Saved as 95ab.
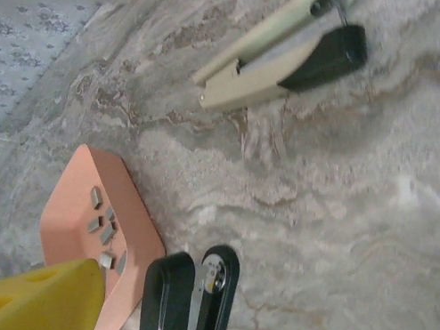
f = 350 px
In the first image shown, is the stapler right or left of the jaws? Right
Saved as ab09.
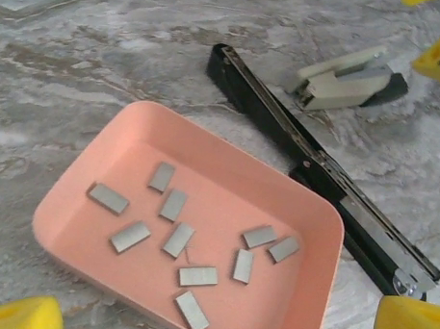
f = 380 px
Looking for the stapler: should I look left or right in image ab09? Right
